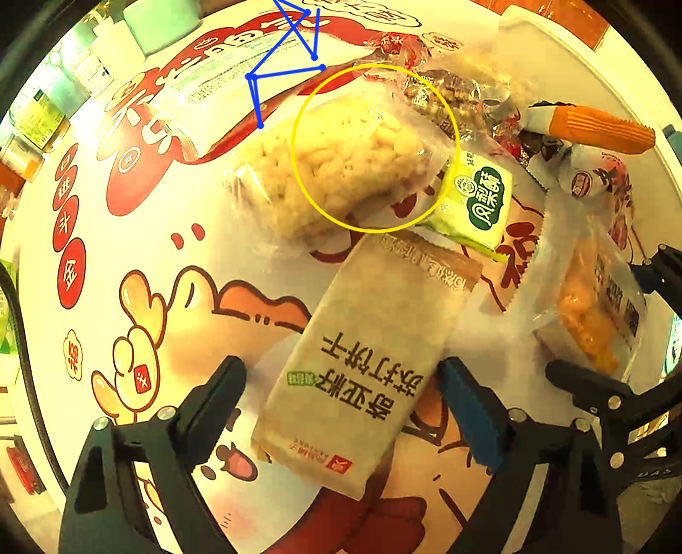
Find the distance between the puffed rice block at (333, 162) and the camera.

105 mm

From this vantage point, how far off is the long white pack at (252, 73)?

122 mm

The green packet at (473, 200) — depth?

114 mm

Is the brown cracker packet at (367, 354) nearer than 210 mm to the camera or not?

Yes

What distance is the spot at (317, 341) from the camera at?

104 mm

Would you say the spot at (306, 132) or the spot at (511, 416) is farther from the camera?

The spot at (306, 132)

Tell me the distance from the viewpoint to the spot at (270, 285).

123 mm

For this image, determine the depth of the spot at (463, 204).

114 mm

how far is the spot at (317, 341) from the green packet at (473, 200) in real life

101 mm

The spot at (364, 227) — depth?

129 mm

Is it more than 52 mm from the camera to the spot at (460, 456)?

Yes

